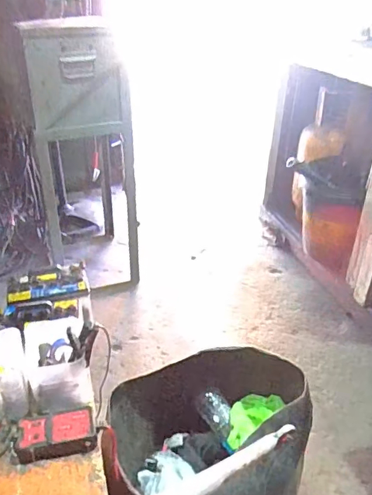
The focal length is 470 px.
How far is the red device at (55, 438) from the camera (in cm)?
64.3
